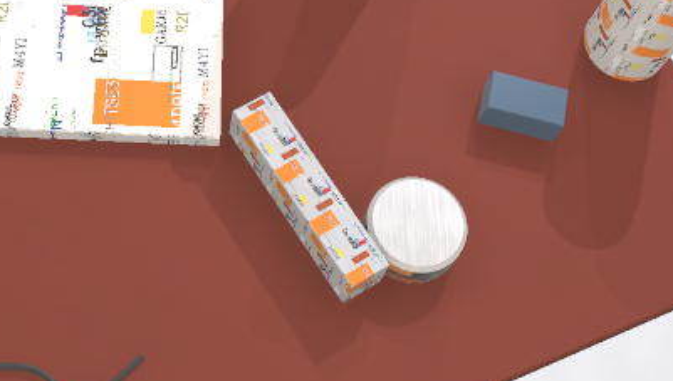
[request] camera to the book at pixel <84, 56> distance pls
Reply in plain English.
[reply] Close to 36.5 inches.
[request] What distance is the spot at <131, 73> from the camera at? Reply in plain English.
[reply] 36.5 inches.
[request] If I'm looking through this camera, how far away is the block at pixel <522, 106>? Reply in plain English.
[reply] It's 37.7 inches away.
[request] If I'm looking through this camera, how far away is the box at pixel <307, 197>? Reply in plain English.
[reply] That's 34.5 inches.
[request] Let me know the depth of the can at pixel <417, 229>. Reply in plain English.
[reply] Estimated at 35.1 inches.
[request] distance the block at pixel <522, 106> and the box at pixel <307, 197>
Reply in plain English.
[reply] 8.6 inches
